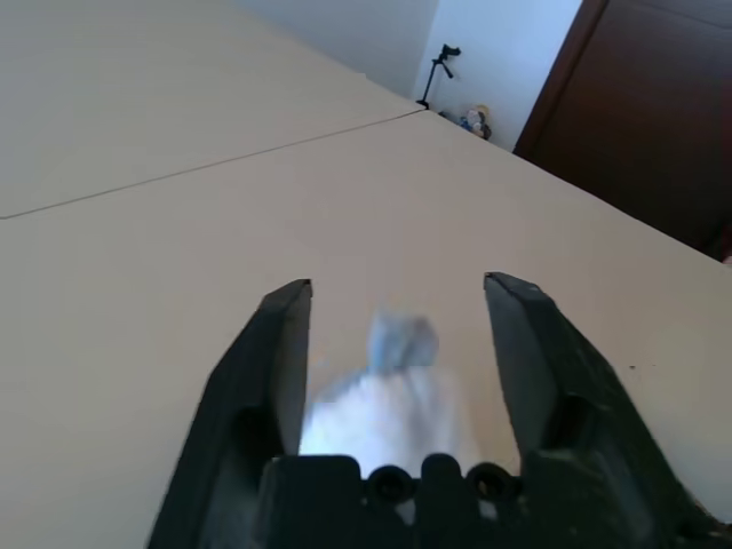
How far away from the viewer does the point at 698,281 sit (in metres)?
0.47

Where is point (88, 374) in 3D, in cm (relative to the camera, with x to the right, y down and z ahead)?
(-13.6, 4.8, 22.0)

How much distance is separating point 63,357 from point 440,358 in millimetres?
212

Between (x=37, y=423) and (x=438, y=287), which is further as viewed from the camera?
(x=438, y=287)

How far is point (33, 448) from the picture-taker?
189 millimetres

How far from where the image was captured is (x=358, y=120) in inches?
22.55

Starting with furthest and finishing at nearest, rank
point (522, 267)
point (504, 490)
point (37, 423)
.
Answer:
1. point (522, 267)
2. point (37, 423)
3. point (504, 490)

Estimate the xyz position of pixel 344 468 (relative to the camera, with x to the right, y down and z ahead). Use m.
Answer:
(-0.003, 0.028, 0.065)

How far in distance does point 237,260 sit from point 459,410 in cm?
17.6

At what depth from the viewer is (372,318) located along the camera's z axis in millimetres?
306

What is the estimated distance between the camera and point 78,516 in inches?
6.91

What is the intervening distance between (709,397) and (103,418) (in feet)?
1.31

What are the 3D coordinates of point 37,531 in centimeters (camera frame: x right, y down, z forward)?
(-12.3, 9.5, 16.8)

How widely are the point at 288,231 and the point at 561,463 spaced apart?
0.31 m

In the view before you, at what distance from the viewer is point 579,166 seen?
5.584 ft

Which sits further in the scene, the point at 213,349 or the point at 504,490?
the point at 213,349

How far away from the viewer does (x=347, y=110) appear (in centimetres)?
59.0

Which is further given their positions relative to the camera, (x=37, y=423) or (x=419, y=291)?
(x=419, y=291)

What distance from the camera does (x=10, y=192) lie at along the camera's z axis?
0.30m

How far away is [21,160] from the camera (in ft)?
1.09

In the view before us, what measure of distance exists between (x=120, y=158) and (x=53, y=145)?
1.96 inches

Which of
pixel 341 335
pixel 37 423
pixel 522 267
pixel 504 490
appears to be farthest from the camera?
pixel 522 267

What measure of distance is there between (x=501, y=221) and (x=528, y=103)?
1544 millimetres
